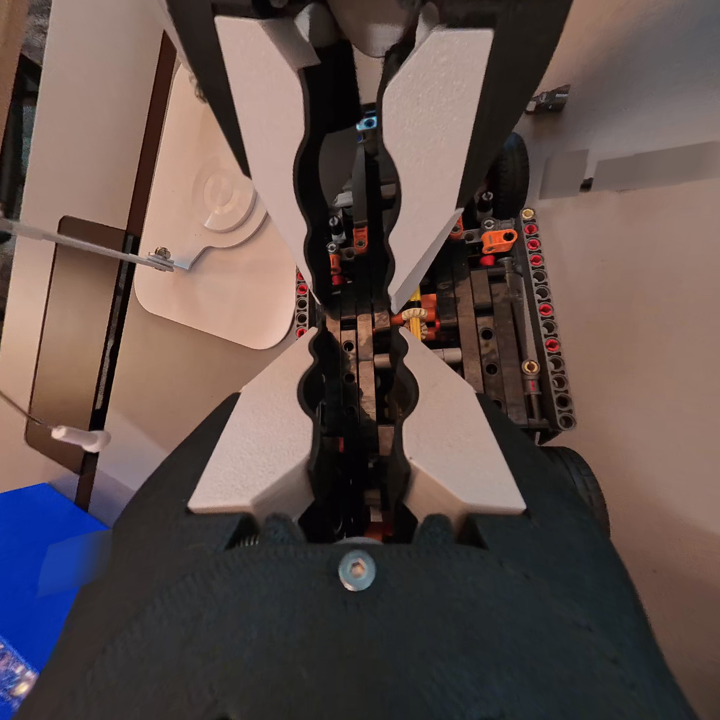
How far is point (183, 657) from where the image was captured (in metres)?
0.041

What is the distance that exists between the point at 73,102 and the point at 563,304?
1.584ft

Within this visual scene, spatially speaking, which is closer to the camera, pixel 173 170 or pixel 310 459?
pixel 310 459

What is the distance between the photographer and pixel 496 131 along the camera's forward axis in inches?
3.09

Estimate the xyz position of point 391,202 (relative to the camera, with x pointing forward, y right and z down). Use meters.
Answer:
(0.163, 0.017, -0.085)

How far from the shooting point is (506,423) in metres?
0.082

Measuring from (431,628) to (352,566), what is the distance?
0.047 feet

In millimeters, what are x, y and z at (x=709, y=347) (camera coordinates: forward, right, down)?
(167, 194, -7)

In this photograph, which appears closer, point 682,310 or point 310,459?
point 310,459

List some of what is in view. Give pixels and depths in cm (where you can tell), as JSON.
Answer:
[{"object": "black Lego Technic car chassis", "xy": [487, 339], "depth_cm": 14.4}, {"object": "blue box", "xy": [39, 545]}, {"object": "tan bevel gear", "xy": [415, 313], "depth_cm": 14.5}, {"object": "white rounded plate", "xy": [218, 272], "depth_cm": 25.5}]

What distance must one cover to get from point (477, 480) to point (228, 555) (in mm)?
51

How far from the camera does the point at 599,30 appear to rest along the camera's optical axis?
0.583 ft

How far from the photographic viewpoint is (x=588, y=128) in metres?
0.181

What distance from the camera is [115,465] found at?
0.985 feet

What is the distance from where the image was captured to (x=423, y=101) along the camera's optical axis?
0.078 metres

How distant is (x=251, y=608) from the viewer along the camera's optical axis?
4.5 centimetres

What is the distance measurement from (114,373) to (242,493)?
0.317 m

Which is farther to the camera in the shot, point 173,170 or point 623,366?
point 173,170
